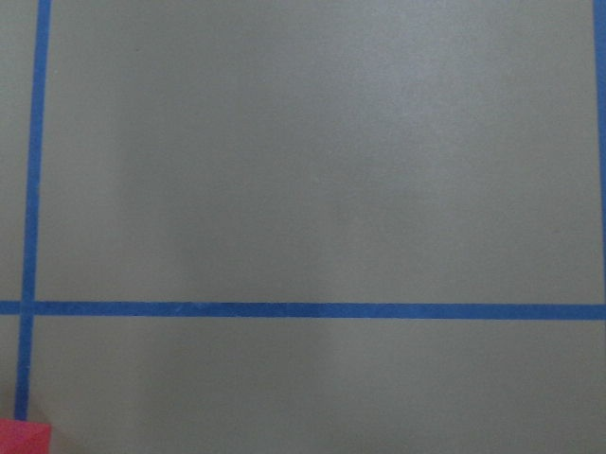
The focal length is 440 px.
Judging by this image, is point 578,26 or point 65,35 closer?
point 578,26

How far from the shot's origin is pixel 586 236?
285mm

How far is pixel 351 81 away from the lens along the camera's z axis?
30.5 cm

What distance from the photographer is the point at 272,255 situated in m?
0.298

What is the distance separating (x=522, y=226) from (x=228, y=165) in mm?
202

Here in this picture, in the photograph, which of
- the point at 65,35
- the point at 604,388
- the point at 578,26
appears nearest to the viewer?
the point at 604,388

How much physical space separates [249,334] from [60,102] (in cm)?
21.7

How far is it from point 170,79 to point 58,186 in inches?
4.38

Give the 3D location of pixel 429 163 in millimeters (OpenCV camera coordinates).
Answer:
(86, -42, 296)

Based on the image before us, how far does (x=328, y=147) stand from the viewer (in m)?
0.302

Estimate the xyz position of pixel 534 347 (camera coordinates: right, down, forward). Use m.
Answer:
(0.150, 0.079, 0.282)

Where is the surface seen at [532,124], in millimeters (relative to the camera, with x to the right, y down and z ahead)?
(154, -68, 294)

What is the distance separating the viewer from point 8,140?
1.043ft

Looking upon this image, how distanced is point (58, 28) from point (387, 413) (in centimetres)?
36.1

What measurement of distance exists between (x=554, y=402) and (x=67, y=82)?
0.400 meters

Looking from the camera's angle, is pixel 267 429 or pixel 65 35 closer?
pixel 267 429

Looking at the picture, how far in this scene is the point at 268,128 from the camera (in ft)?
1.004

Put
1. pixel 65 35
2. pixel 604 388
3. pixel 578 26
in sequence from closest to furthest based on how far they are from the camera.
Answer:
pixel 604 388 → pixel 578 26 → pixel 65 35

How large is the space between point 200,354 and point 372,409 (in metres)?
0.120

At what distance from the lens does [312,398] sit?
0.289 m

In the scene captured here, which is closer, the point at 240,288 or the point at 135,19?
the point at 240,288

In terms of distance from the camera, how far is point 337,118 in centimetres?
30.3

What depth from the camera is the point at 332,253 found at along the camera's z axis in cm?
29.6
